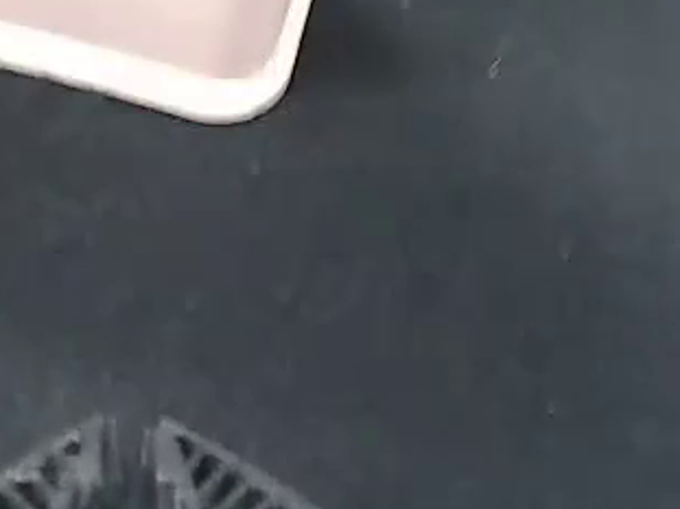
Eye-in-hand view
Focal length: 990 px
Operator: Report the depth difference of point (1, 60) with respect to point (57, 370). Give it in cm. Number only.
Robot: 3.0
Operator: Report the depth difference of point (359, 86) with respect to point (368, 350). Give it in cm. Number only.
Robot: 3.0
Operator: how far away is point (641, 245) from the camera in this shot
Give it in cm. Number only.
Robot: 21.9
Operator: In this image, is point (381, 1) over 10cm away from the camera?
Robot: Yep
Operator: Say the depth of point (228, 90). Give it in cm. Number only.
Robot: 21.6
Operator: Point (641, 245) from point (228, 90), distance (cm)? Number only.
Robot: 9.3
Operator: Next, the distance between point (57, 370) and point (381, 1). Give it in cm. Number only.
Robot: 11.8
